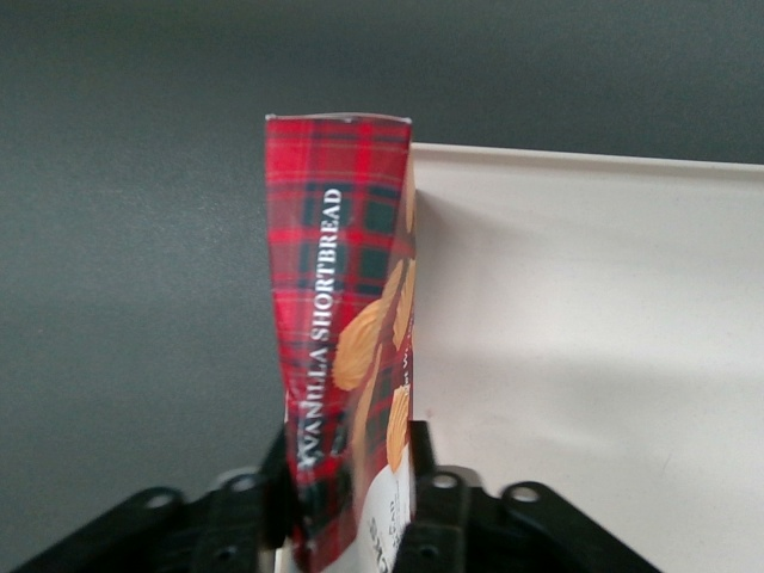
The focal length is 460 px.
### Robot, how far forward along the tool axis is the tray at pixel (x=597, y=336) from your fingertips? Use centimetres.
6.9 cm

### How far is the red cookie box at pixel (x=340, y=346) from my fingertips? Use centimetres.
6.5 cm

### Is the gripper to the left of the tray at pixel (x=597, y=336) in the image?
yes

